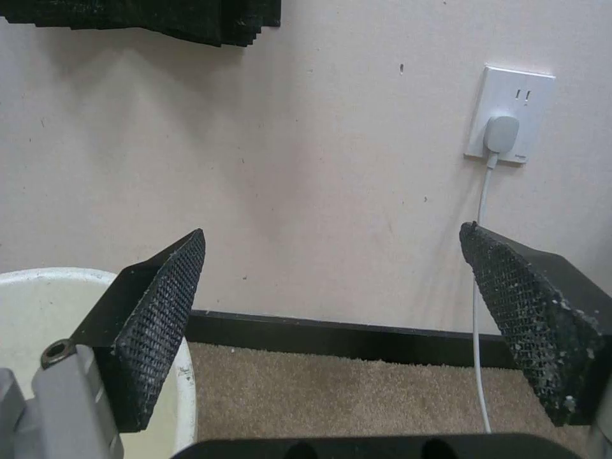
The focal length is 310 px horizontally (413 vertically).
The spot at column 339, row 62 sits 39 centimeters from the camera.
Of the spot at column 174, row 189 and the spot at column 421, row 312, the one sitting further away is the spot at column 421, row 312.
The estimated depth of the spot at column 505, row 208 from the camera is 46 centimeters.
